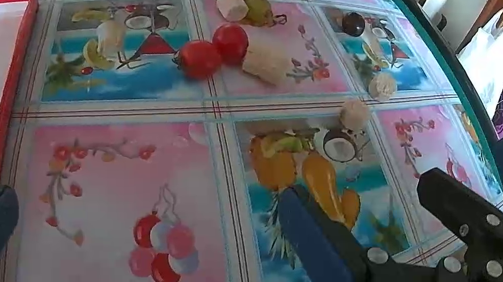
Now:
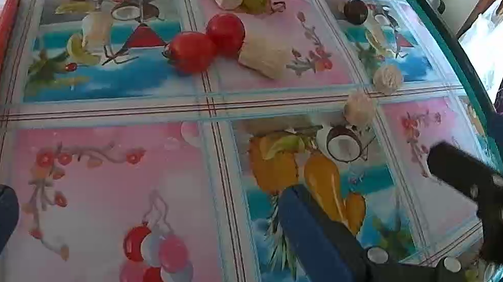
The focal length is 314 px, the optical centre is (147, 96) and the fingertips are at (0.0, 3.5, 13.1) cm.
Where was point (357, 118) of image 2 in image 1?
[353, 123]
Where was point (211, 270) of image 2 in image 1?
[215, 257]
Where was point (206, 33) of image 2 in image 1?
[212, 42]
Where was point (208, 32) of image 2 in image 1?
[214, 41]
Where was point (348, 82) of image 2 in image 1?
[345, 89]
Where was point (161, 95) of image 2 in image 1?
[170, 98]
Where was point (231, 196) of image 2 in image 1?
[234, 190]
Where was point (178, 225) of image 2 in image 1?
[185, 215]
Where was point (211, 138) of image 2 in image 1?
[216, 137]
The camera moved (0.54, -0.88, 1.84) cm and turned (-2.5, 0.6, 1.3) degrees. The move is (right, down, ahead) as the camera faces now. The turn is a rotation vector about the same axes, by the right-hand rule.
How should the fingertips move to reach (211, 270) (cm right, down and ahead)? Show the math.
Match in image 1: (215, 257)
Lens distortion: too large to triangulate
Depth ≈ 14.9 cm
Right of the camera ≈ 3.4 cm
Down from the camera ≈ 9.5 cm
Offset = (right, down, depth) - fingertips = (3.4, 9.5, 14.9) - (0.0, 3.5, 13.1) = (3.4, 6.0, 1.8) cm
If I closed now, would that point be between the fingertips? no
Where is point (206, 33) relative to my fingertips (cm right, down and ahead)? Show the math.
Match in image 1: (212, 42)
Lens distortion: small
With the camera's turn undone = (212, 42) rotated by (2.5, -0.6, -1.3) degrees = (208, 26)
Shift in y = 26 - 33 = -7 px, too small to triangulate
Depth ≈ 22.8 cm
Right of the camera ≈ 4.4 cm
Down from the camera ≈ -4.7 cm
Offset = (right, down, depth) - fingertips = (4.4, -4.7, 22.8) - (0.0, 3.5, 13.1) = (4.4, -8.2, 9.7) cm
If I closed now, would that point be between the fingertips? no
